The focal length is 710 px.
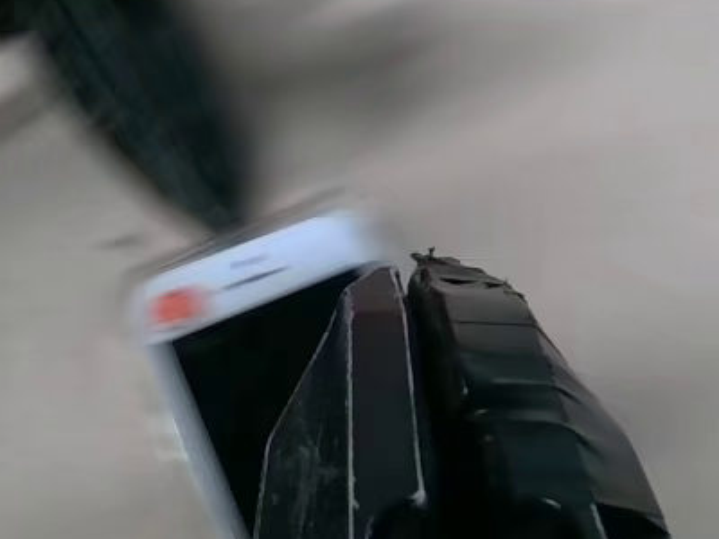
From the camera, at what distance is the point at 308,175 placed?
0.620 feet

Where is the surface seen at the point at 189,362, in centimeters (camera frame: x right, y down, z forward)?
(-3.8, 2.1, 15.8)

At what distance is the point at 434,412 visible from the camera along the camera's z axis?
0.223ft

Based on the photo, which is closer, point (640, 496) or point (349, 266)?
point (640, 496)

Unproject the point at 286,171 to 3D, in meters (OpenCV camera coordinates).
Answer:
(-0.020, -0.026, 0.189)

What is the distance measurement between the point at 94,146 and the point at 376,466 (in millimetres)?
152

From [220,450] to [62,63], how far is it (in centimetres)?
9.4

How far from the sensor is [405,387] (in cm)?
6.7

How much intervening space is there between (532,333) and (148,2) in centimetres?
13.6

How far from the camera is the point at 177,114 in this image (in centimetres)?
16.7

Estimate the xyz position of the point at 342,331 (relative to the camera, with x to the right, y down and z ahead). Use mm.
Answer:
(-2, 6, 75)

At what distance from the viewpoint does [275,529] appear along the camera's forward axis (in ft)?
0.204

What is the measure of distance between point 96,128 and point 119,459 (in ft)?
0.247

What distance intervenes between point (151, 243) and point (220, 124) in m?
0.034

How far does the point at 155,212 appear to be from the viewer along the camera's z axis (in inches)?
7.01

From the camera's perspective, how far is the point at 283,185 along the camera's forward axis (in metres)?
0.186

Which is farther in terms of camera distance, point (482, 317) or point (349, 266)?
point (349, 266)

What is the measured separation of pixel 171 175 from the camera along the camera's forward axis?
0.166 m

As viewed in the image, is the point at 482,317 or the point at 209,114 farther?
the point at 209,114

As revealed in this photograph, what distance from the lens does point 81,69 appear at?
157 millimetres

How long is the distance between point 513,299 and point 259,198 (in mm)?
115
